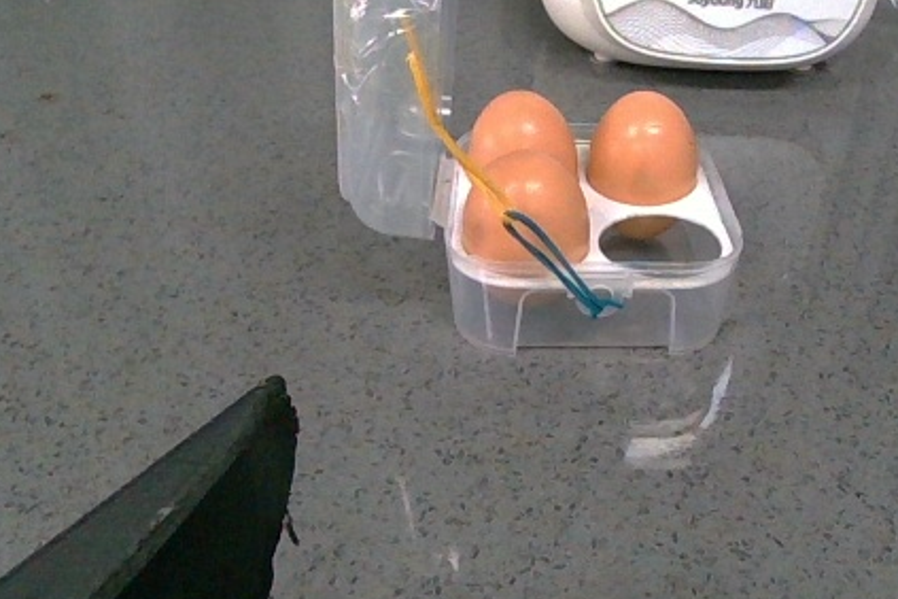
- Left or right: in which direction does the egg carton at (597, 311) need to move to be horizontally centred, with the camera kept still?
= left
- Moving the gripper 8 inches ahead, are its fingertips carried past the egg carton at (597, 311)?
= Yes
